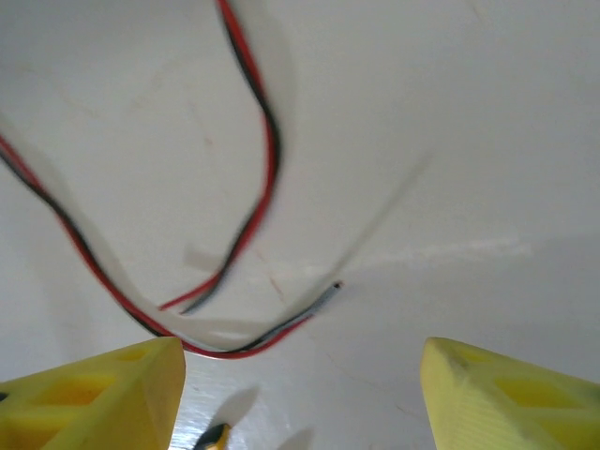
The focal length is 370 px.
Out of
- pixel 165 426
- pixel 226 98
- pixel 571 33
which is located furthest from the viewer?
pixel 226 98

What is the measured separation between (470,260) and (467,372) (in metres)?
0.082

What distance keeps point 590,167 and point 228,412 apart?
219 mm

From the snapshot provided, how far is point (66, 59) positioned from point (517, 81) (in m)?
0.193

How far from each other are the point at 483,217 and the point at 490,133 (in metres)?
0.031

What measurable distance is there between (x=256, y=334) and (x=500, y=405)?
0.147 m

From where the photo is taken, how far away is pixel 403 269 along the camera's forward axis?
155 mm

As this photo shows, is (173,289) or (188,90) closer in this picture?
(188,90)

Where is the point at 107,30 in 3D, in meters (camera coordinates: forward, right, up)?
(0.161, -0.084, 0.086)

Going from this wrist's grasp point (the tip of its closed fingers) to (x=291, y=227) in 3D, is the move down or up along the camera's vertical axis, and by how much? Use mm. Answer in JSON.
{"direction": "up", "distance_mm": 33}

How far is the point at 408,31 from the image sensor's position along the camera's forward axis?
0.125 m

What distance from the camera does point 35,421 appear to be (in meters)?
0.059

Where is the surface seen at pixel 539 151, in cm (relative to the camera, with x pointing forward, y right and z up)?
(12.4, 8.2, 2.5)

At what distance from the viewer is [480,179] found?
13.3 cm

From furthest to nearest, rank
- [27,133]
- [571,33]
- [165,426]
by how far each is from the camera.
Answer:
[27,133]
[571,33]
[165,426]

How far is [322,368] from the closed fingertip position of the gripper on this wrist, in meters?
0.103

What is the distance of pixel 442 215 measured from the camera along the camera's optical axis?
14.2 centimetres

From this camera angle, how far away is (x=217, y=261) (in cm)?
18.6

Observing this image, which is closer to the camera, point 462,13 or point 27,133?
point 462,13

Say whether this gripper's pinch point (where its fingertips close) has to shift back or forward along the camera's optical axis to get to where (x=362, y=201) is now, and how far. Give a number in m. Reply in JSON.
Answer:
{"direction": "forward", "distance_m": 0.057}

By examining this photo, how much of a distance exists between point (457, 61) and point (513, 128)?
3.0 cm

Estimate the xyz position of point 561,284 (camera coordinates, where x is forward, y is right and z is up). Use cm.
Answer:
(13.7, 9.9, -2.2)

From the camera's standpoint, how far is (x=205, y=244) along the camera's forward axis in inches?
7.26

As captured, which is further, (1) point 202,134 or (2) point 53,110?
(2) point 53,110

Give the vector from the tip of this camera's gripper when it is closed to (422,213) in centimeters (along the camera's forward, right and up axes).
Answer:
(5.1, 4.7, 3.8)

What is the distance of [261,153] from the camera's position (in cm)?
15.8

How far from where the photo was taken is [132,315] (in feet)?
0.717
